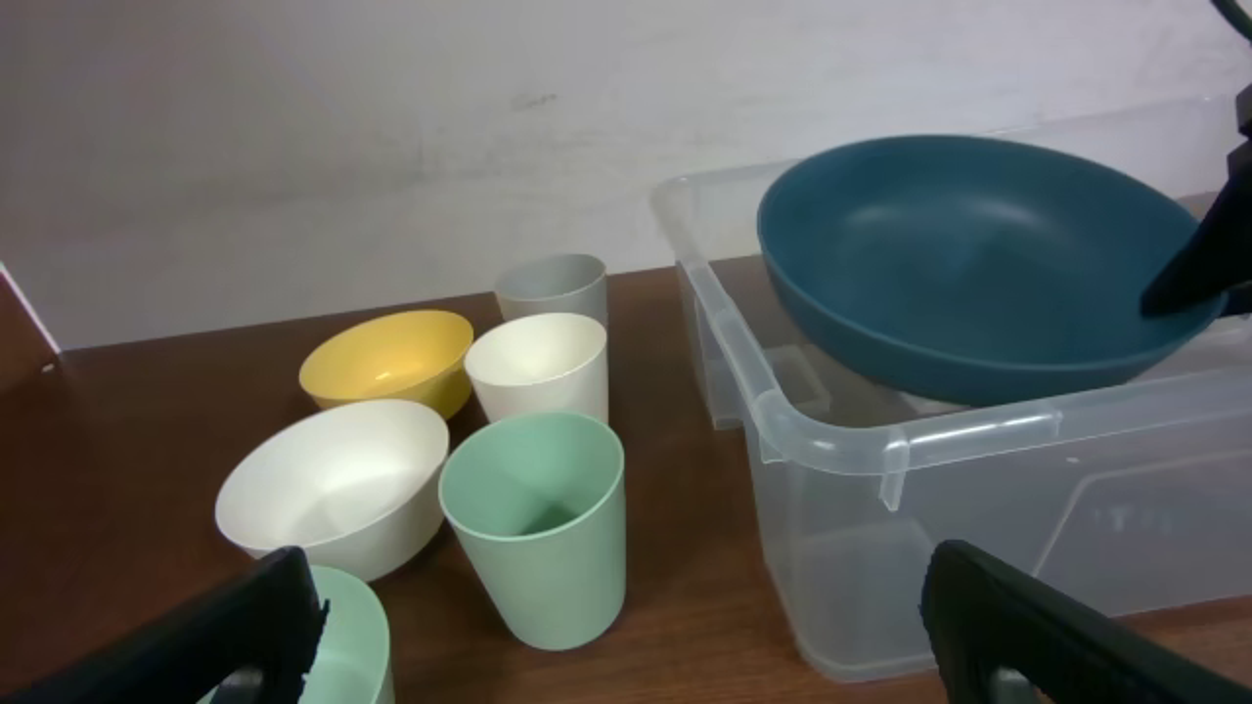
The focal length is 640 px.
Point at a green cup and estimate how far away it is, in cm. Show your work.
Pixel: (533, 497)
Edge pixels: (529, 415), (535, 646)
Apparent size = √((535 − 529)² + (646 − 415)²) = 231 px
Real size ≈ 9.7 cm
Depth = focal length × real size / apparent size = 640 × 9.7 / 231 = 26.9 cm
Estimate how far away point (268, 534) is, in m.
0.329
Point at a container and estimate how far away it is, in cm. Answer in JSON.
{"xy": [1088, 482], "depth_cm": 19.0}
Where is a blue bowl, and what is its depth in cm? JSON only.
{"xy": [924, 237], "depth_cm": 34.0}
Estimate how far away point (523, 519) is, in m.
0.299
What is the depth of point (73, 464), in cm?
44.8
